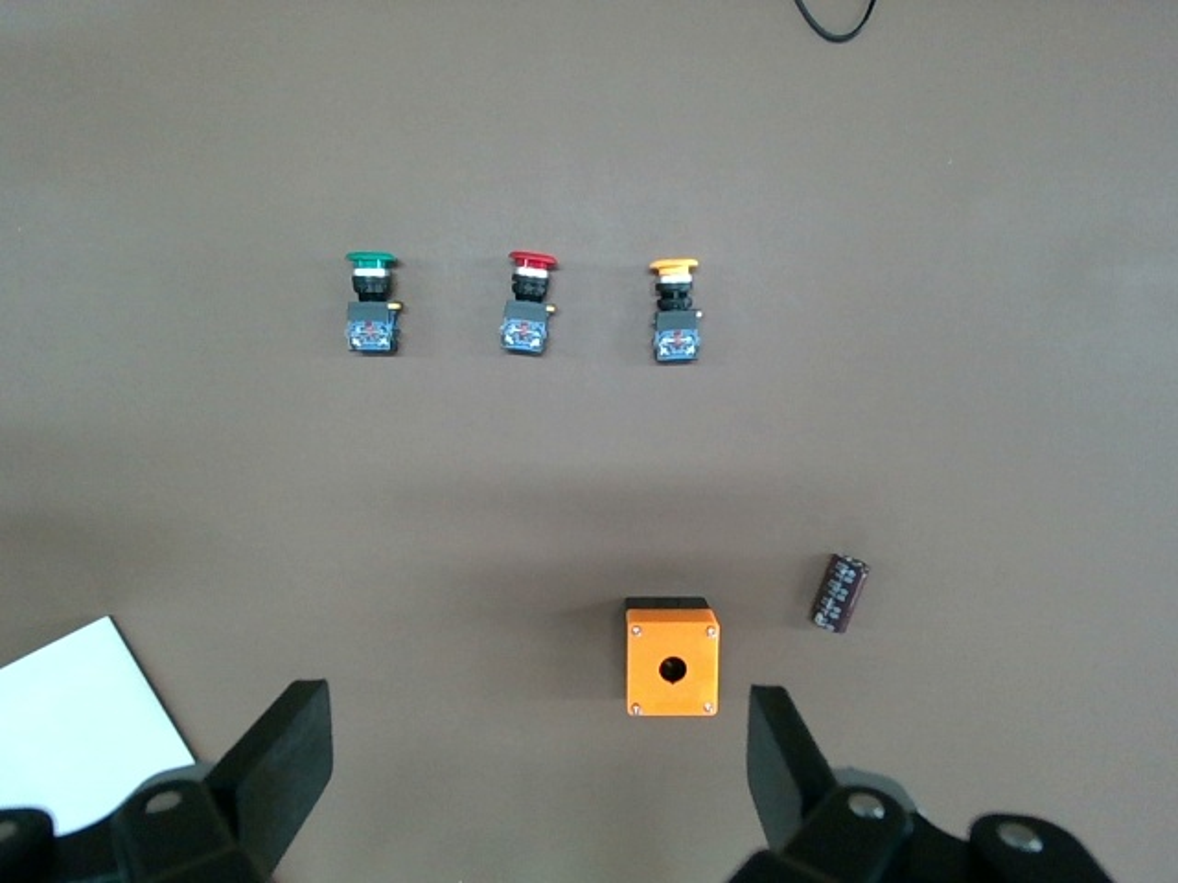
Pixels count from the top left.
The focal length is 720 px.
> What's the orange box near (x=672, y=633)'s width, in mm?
72 mm
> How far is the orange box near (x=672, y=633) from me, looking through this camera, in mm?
566 mm
